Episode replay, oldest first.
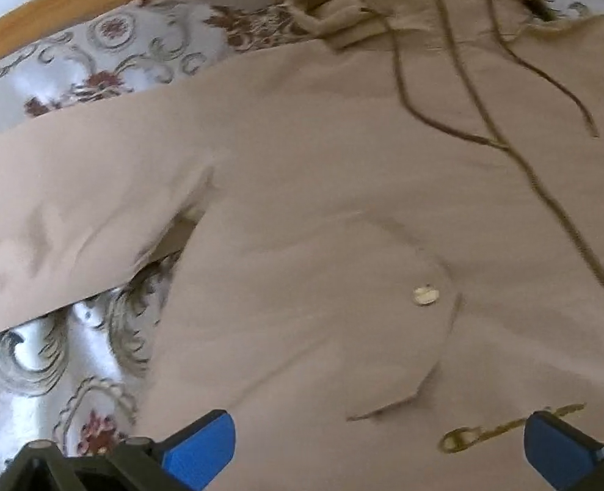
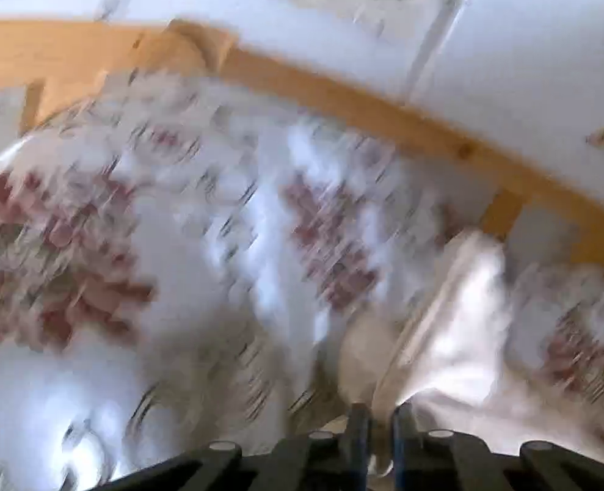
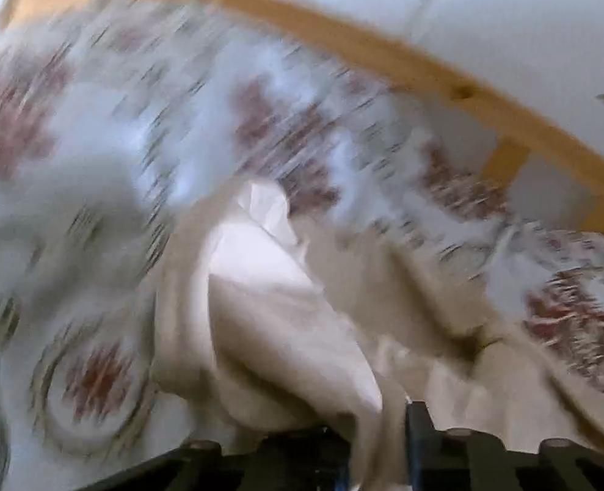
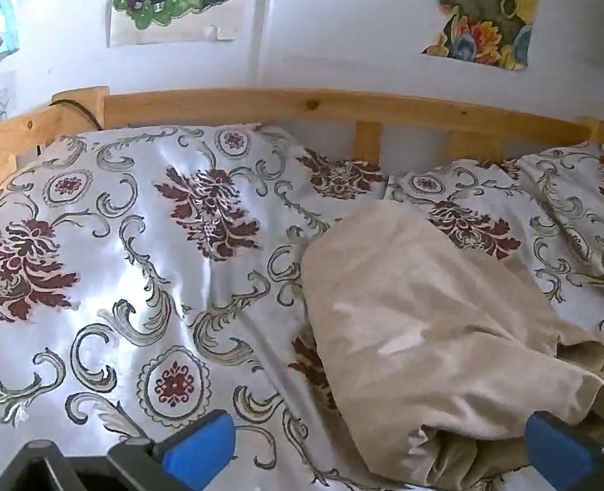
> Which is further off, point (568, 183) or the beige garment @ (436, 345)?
point (568, 183)
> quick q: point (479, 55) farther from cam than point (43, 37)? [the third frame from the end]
yes
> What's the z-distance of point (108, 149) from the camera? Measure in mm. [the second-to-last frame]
296 mm
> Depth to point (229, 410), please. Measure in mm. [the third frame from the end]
267 mm
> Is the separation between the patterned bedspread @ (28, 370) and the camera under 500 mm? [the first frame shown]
yes
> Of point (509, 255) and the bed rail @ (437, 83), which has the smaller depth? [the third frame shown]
point (509, 255)
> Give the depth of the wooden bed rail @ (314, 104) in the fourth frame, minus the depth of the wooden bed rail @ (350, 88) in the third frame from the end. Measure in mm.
157 mm
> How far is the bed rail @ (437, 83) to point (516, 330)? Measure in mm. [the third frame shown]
409 mm
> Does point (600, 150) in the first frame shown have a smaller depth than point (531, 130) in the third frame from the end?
yes
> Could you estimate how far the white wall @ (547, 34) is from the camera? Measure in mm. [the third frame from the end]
621 mm
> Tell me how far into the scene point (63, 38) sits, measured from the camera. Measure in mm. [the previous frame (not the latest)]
338 mm
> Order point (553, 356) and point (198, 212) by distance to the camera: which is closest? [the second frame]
point (198, 212)
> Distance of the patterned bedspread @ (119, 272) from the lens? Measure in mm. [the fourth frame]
445 mm
